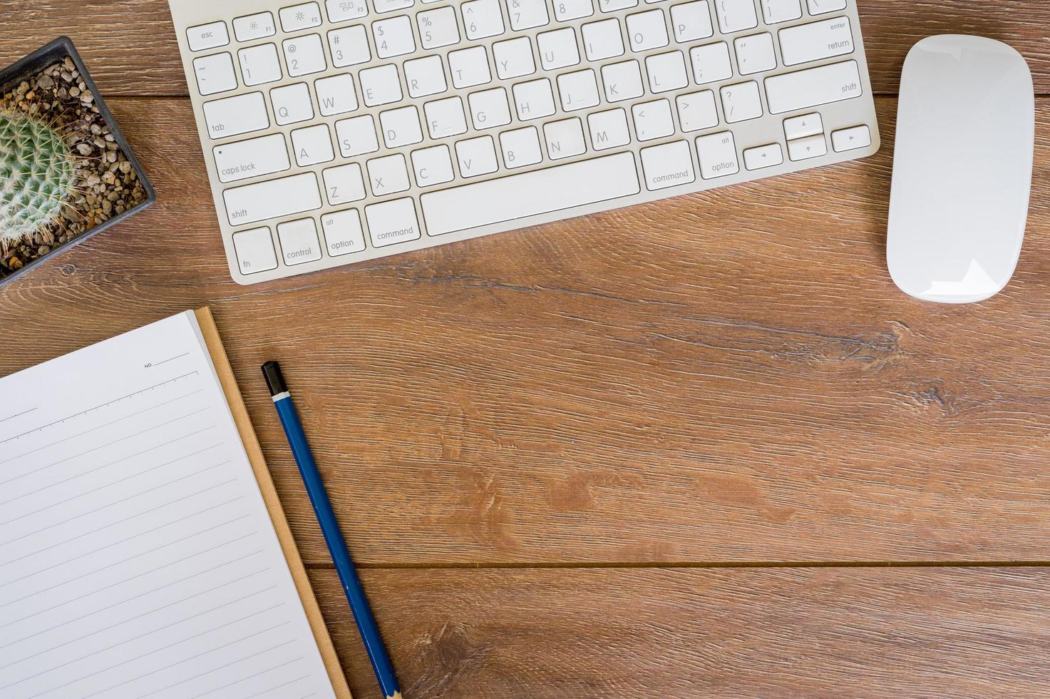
(1) Tell me if the white wireless mouse would slide into a 0.1 meters opening without touching the sides.
Solution: Yes.
(2) How much does the shift key at <272, 199> measure along its longest side? Answer in meters.
Solution: close to 0.041 meters
(3) Depth to the shift key at <272, 199>, please. Answer in meters.
Solution: That's 0.371 meters.
(4) How far away does the keyboard key at <529, 195> sit from the point where this was shot? Answer in meters.
Solution: Approximately 0.371 meters.
(5) Give the true size of the white wireless mouse along its longest axis. Answer in meters.
Solution: 0.110 meters, roughly.
(6) What is the true 3D distance from the keyboard key at <529, 195> to the white wireless mouse at <960, 170>? Answer in meters.
Solution: I'd say 0.178 meters.
